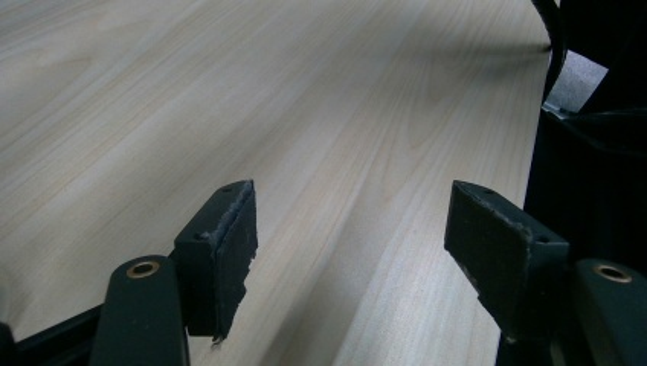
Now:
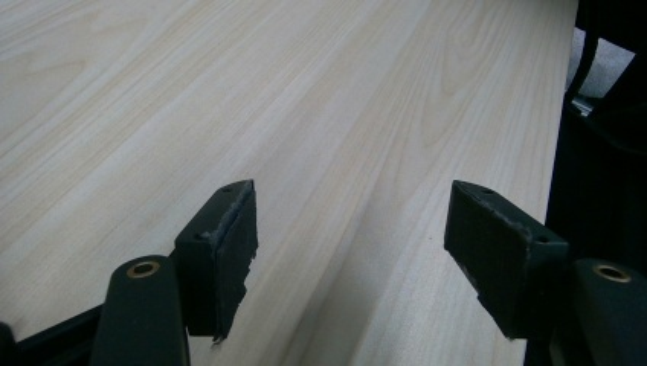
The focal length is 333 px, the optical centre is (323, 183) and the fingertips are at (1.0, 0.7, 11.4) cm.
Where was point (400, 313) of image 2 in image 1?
[381, 312]
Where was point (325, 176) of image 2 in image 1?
[318, 171]
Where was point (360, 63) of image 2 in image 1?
[353, 68]
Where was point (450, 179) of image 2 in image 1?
[436, 178]
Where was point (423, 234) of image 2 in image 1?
[408, 226]
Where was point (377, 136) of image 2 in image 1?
[367, 136]
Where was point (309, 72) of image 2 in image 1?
[304, 75]
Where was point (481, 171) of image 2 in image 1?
[463, 171]
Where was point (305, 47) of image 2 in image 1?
[302, 52]
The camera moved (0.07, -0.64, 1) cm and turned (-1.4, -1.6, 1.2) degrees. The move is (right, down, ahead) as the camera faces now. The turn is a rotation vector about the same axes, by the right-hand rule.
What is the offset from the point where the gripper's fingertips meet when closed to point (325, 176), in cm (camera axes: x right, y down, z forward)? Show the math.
Same point in image 1: (318, 171)
Lens distortion: small
Without the rotation = (318, 171) rotated by (1.4, 1.6, -1.2) degrees = (327, 163)
Disparity in y = 163 - 176 = -13 px
Pixels from centre = 163 - 183 = -20 px
Depth = (focal length · move down - pixels from centre · move ahead) / disparity = (333 · (-0.64) - (-20) · 1) / (-13) = (-213.12 - (-20)) / (-13) = -193.12 / (-13) = 14.9 cm
Right of the camera = (x - centre x) · depth / focal length = (325 - 323) · 14.9 / 333 = 0.1 cm
Down from the camera = (y - centre y) · depth / focal length = (176 - 183) · 14.9 / 333 = -0.3 cm
Offset = (right, down, depth) - fingertips = (0.1, -0.3, 14.9) - (1.0, 0.7, 11.4) = (-0.9, -1.0, 3.5) cm
Between the fingers? no
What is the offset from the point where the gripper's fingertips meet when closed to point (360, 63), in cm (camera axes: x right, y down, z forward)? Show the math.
Same point in image 1: (353, 68)
Lens distortion: small
Without the rotation = (353, 68) rotated by (1.4, 1.6, -1.2) degrees = (360, 58)
Disparity in y = 58 - 63 = -5 px, too small to triangulate
Depth by eye ≈ 19.4 cm
Right of the camera = (x - centre x) · depth / focal length = (360 - 323) · 19.4 / 333 = 2.2 cm
Down from the camera = (y - centre y) · depth / focal length = (63 - 183) · 19.4 / 333 = -7.0 cm
Offset = (right, down, depth) - fingertips = (2.2, -7.0, 19.4) - (1.0, 0.7, 11.4) = (1.2, -7.7, 8.0) cm
Between the fingers? no
